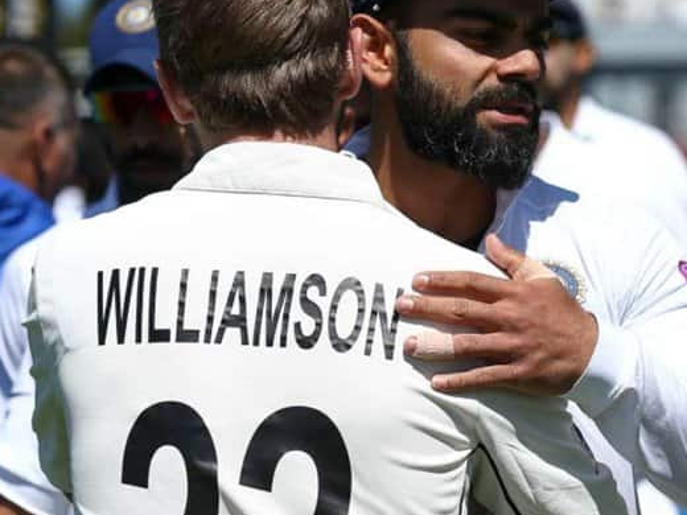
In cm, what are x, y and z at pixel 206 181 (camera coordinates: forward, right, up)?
(559, -18, 10)

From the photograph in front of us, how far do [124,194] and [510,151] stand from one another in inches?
111

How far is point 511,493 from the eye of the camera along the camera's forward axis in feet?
17.3

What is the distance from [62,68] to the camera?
10.9m

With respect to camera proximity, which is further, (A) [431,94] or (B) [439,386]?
(A) [431,94]

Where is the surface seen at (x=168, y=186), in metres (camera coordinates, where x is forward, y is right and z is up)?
(8.87, -0.37, 0.15)

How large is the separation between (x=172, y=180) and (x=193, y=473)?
11.5 ft

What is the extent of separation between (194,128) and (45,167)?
14.1ft

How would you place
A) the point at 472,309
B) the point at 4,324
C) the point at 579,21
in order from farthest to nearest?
1. the point at 579,21
2. the point at 4,324
3. the point at 472,309

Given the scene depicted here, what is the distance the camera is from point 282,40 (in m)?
5.39

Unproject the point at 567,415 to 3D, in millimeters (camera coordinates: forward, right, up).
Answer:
(5351, 284, -200)

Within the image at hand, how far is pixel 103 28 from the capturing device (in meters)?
8.97

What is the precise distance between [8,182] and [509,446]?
17.7 feet

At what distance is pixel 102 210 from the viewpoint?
8.82m

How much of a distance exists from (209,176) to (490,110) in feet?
2.74

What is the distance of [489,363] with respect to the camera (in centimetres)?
524

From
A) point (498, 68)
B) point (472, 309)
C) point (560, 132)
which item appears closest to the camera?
point (472, 309)

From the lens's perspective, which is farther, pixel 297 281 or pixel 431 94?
pixel 431 94

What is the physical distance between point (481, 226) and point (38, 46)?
181 inches

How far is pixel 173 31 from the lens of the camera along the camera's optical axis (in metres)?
5.60

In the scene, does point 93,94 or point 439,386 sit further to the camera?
point 93,94

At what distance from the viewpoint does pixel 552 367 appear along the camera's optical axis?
5249mm

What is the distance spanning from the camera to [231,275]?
5392mm
